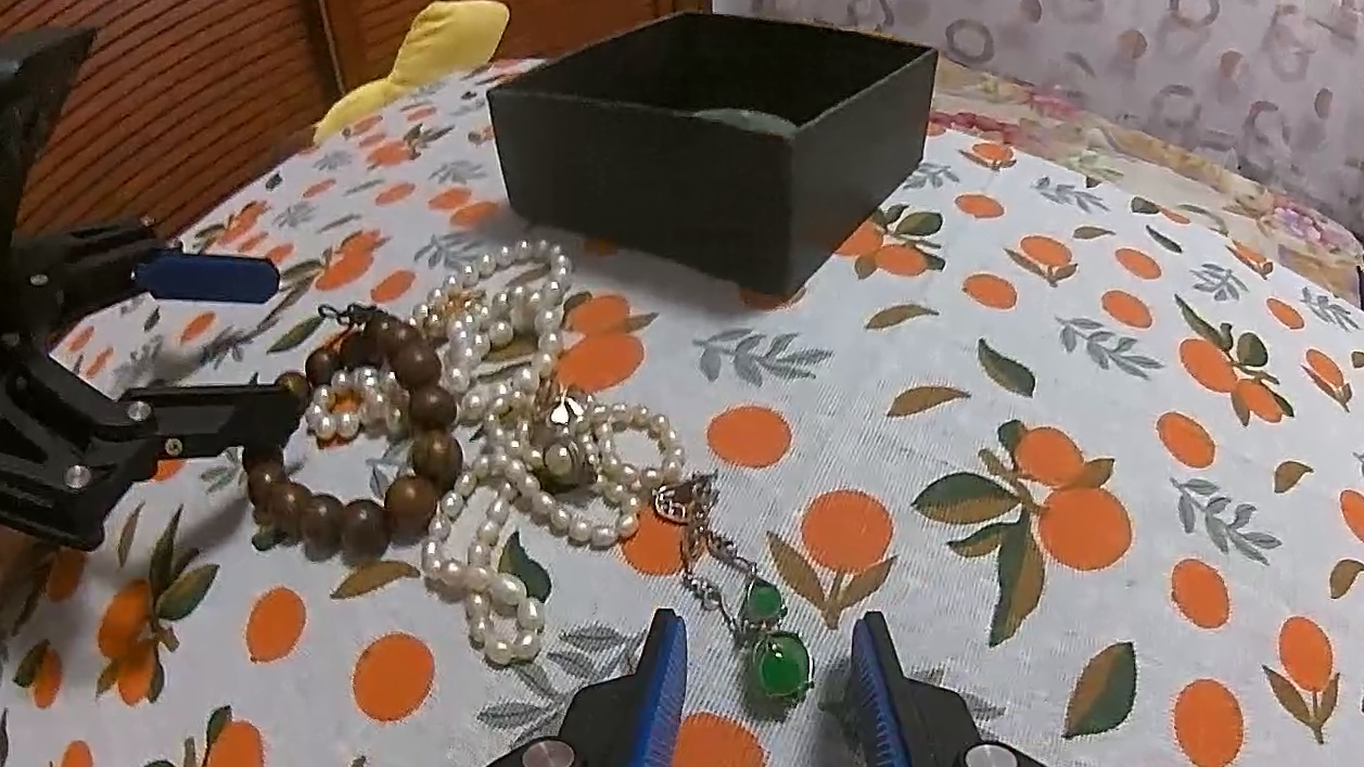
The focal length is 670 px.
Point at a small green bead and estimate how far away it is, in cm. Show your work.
Pixel: (781, 664)
Edges: (782, 631), (782, 699)
Size in the image = 699 - 631 = 68 px
Actual size ≈ 1.3 cm
Depth = focal length × actual size / size in the image = 670 × 1.3 / 68 = 12.8 cm
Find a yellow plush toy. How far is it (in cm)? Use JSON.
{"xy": [449, 37], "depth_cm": 49.0}
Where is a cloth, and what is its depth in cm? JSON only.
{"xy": [1004, 375], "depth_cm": 18.7}
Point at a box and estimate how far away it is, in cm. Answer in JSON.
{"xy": [721, 144], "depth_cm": 17.3}
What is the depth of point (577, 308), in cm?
20.5
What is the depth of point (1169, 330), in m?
0.20
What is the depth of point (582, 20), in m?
0.96
